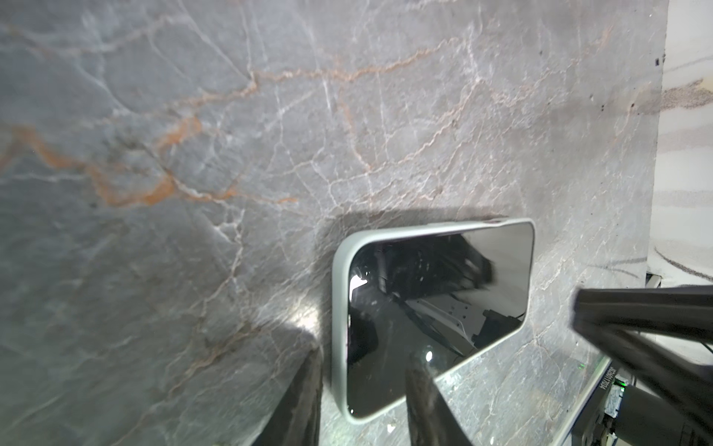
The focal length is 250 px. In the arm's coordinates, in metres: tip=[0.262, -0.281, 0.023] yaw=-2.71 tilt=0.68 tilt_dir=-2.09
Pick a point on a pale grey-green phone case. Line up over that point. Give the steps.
Pale grey-green phone case: at (340, 309)
Spot straight below the gripper: (356, 358)
Offset right in the picture ~ -0.006 m
Offset up in the picture ~ 0.019 m
Picture right, in the arm's axes = (cos(yaw), sin(yaw)) = (cos(-2.71), sin(-2.71)) = (-0.908, -0.418)
Picture up, in the arm's axes = (-sin(yaw), cos(yaw)) = (0.418, -0.908)
Move = offset right * picture right + offset up * picture up = -0.006 * (-0.908, -0.418) + 0.019 * (0.418, -0.908) = (0.013, -0.015) m
New position = tip + move = (0.262, -0.281) + (0.013, -0.015) = (0.275, -0.296) m
Length of the move = sqrt(0.013**2 + (-0.015)**2) = 0.01985 m
Already lined up (within 0.02 m)? 0.01985 < 0.02, so yes
